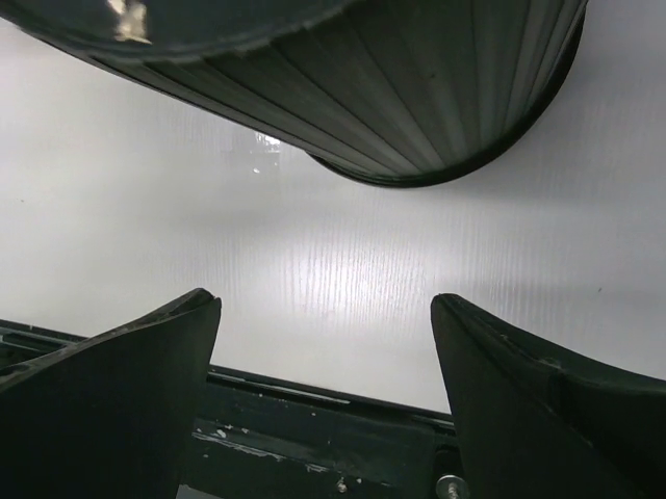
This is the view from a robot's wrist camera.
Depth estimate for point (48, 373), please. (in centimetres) Roughly 6.8 centimetres.
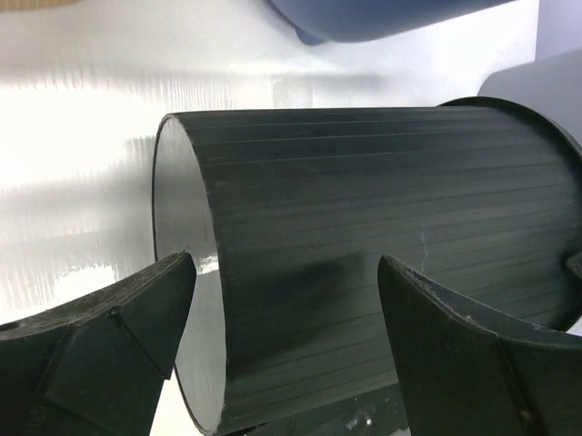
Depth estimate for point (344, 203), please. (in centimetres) Roughly 16.6 centimetres.
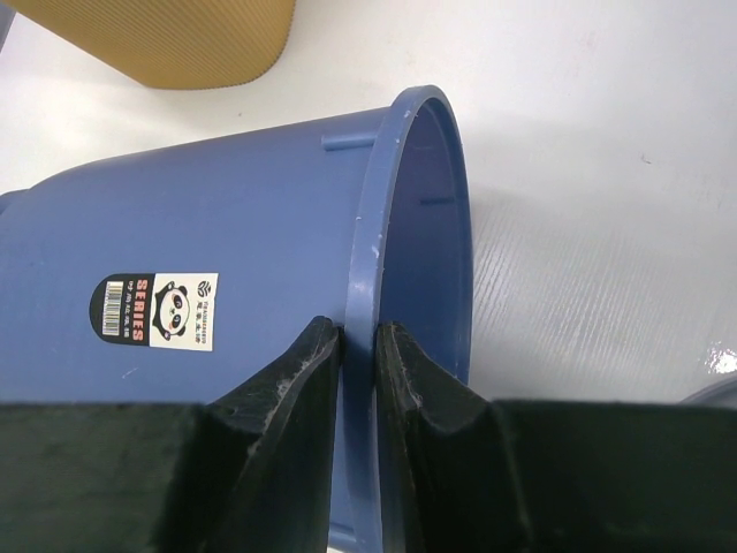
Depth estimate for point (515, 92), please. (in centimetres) Roughly 37.2 centimetres.
